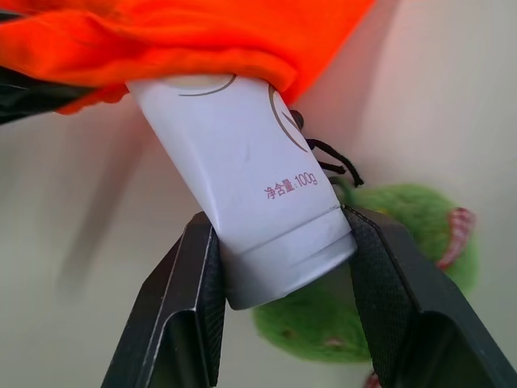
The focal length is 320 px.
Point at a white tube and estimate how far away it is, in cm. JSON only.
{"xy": [230, 137], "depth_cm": 8.7}
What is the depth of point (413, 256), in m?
0.066
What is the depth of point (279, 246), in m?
0.077
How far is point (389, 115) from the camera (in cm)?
13.3
